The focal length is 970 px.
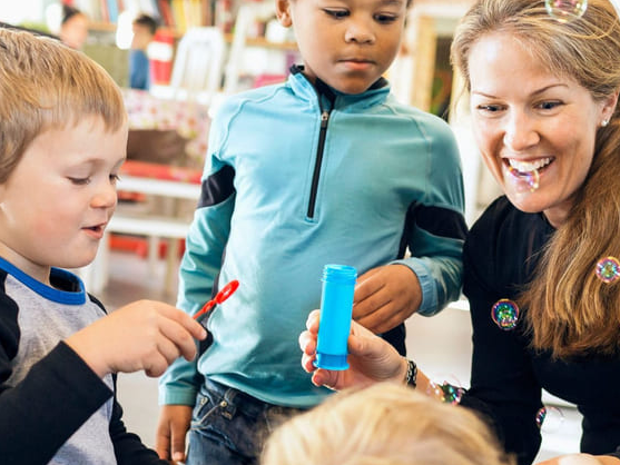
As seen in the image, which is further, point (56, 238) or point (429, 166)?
point (429, 166)

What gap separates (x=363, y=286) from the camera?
1084 mm

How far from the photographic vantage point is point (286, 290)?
1.20 meters

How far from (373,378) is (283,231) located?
230 millimetres

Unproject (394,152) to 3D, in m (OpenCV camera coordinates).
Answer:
(0.11, -0.10, 1.22)

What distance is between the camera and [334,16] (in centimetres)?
119

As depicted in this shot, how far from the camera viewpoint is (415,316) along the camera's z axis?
2340mm

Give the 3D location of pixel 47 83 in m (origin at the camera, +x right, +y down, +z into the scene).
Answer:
(-0.23, -0.13, 0.91)

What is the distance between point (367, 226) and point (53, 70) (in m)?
0.44

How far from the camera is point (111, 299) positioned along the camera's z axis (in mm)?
4240

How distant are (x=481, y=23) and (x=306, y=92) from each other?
12.2 inches

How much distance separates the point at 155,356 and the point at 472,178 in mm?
3474

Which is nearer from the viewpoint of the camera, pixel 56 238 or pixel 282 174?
pixel 56 238

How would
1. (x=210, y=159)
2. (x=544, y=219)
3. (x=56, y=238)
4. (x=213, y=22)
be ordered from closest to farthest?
(x=56, y=238) → (x=544, y=219) → (x=210, y=159) → (x=213, y=22)

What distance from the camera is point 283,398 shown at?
1.19 meters

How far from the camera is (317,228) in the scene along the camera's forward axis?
1.20 metres

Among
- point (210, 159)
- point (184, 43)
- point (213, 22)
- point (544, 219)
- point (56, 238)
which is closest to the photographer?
point (56, 238)

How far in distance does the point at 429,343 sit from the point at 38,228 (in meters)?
1.40

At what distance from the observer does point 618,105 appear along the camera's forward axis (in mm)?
1047

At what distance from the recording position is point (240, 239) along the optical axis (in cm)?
125

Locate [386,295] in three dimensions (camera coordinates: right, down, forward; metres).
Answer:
(0.09, 0.07, 1.09)

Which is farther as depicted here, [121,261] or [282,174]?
[121,261]

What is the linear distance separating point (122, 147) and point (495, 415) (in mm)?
530
